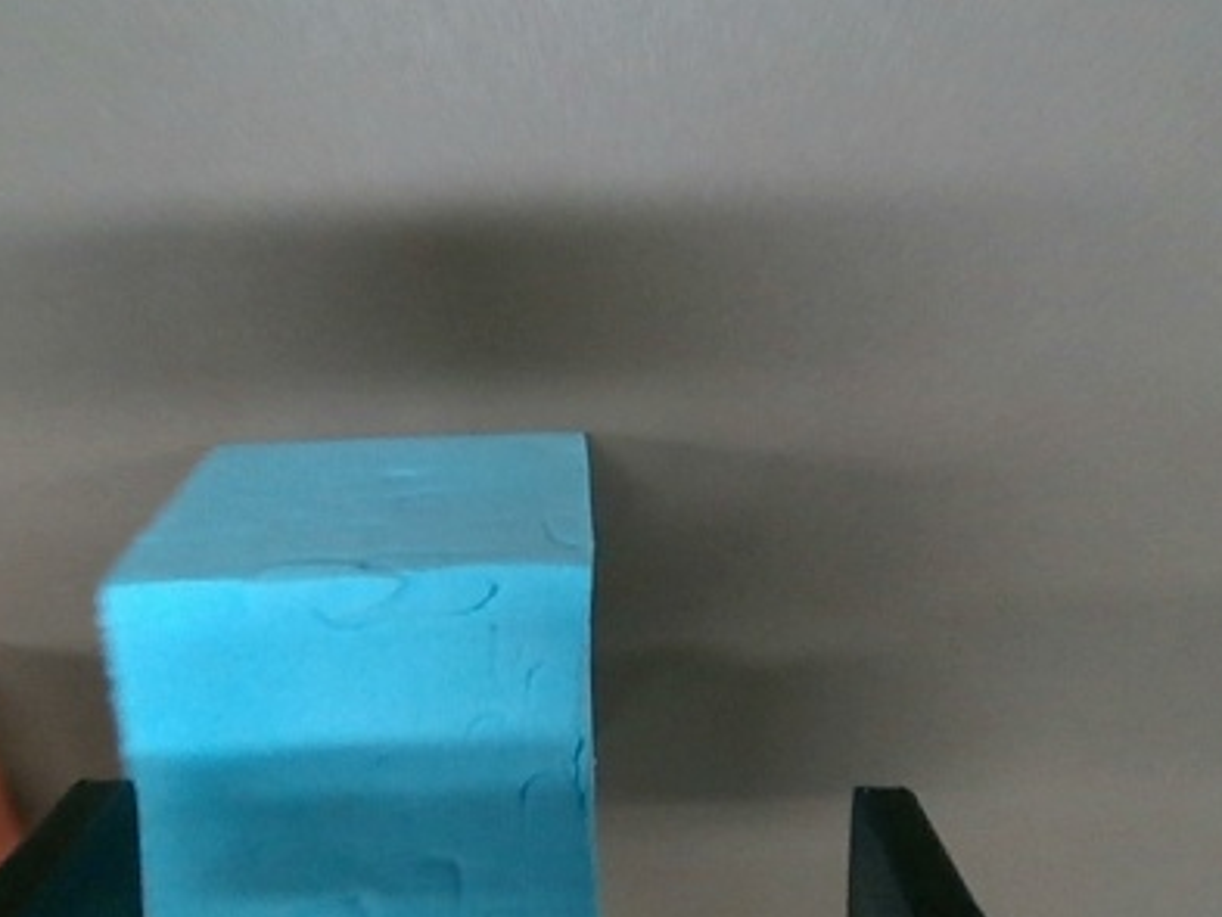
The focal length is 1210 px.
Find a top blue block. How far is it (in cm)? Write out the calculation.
Position in the image: (362, 502)
Edges: (160, 517), (585, 496)
Span in pixels = √((585 − 160)² + (517 − 496)²) = 426 px
Physical span ≈ 5.9 cm
Depth = focal length × physical span / span in pixels = 1210 × 5.9 / 426 = 16.8 cm
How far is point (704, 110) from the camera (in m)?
0.19
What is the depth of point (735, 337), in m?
0.20
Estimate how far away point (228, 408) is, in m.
0.20
